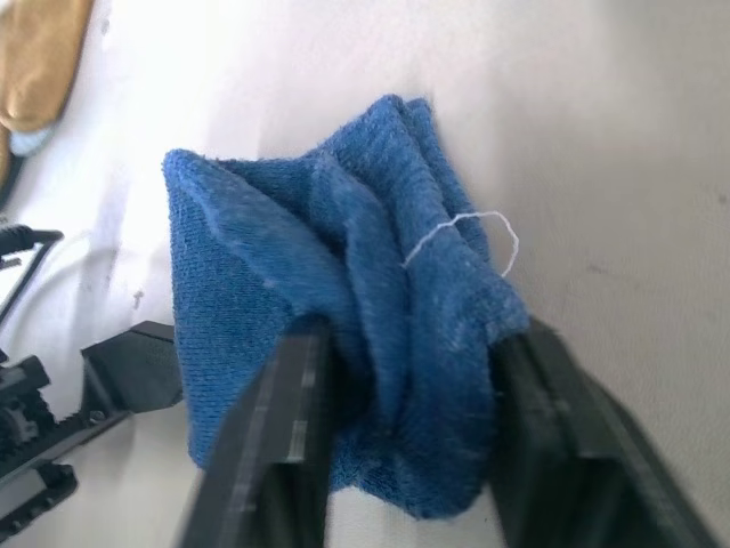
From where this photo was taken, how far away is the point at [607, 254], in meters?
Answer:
0.094 meters
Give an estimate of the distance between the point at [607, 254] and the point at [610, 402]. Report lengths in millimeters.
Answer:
41 millimeters
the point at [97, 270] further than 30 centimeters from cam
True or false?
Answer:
false
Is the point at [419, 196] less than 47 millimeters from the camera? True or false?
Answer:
false
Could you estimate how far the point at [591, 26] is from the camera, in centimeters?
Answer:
10.7 centimeters
